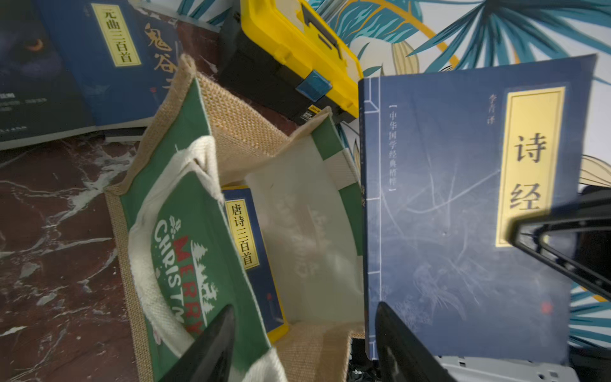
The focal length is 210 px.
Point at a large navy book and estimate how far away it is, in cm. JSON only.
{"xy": [472, 139], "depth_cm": 13.2}
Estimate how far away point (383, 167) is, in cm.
13.5
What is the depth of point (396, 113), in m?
0.129
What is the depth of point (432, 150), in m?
0.134
